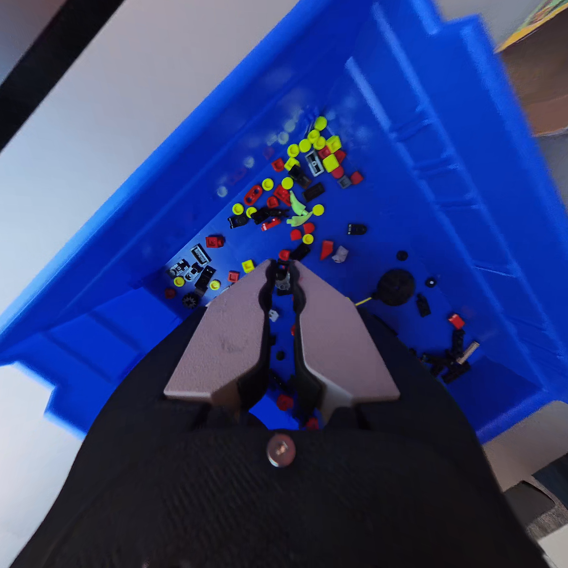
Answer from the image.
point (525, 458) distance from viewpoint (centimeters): 28
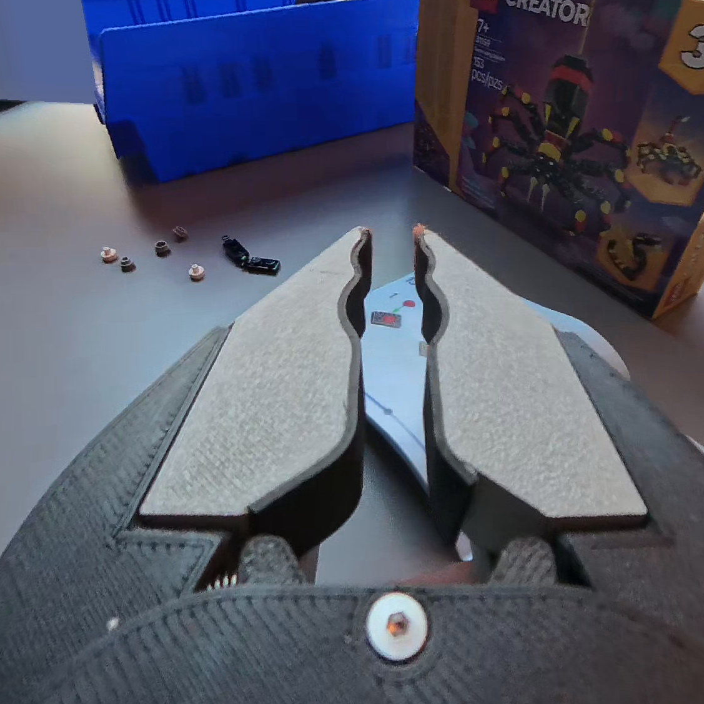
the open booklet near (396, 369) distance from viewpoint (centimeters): 21
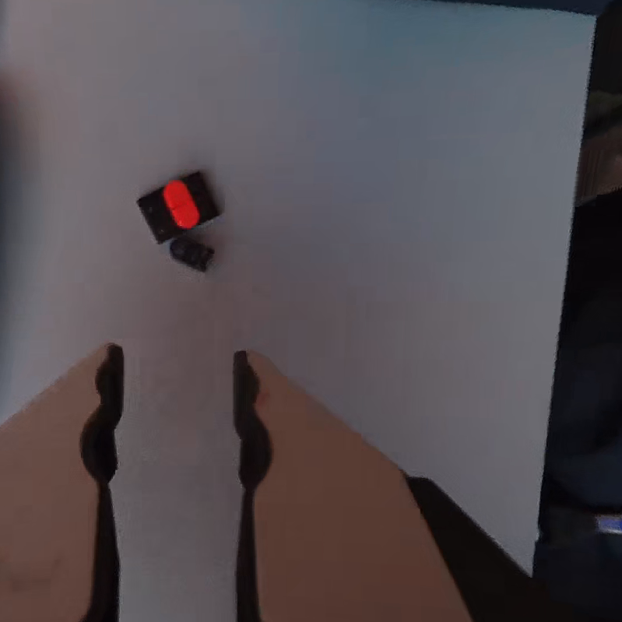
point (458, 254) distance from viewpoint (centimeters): 26
